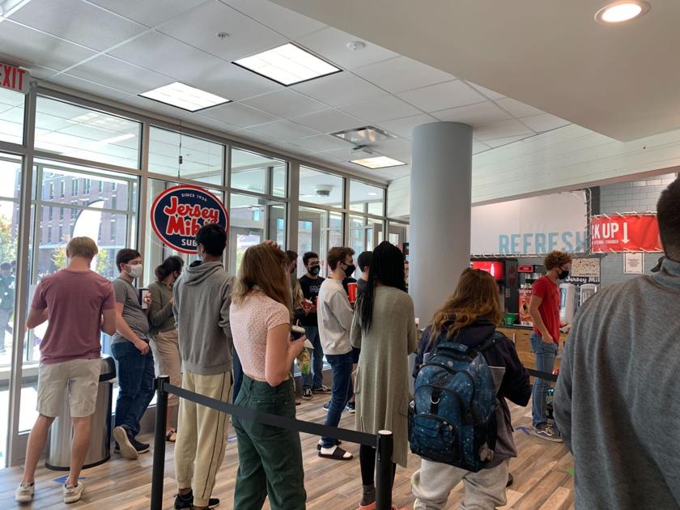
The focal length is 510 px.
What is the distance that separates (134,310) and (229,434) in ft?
4.59

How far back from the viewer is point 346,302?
153 inches

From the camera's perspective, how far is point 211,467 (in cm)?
274

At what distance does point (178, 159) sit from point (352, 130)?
188cm

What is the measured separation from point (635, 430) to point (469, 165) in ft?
15.4

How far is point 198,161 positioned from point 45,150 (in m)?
1.57

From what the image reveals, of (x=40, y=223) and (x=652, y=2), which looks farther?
(x=40, y=223)

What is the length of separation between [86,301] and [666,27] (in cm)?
368

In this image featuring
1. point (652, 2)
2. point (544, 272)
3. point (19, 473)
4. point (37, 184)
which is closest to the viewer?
point (652, 2)

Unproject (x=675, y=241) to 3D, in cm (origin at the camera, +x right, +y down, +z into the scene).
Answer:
(69, -3, 105)

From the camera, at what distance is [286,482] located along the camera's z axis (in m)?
2.05

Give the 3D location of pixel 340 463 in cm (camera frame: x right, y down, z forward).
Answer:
(0, 158, 385)

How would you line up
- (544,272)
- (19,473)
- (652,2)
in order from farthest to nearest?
1. (544,272)
2. (19,473)
3. (652,2)

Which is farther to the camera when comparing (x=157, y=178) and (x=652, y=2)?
(x=157, y=178)

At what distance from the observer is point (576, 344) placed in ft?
3.84

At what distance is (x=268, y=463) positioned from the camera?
6.83 ft

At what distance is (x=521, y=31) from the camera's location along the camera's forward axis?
2.73 metres

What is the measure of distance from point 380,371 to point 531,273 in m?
7.62

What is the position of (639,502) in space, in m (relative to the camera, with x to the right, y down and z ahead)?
(0.62, 0.51, 1.05)

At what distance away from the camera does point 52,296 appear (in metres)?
3.15

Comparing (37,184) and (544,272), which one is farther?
(544,272)

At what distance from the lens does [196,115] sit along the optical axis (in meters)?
5.02

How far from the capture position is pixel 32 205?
14.1ft
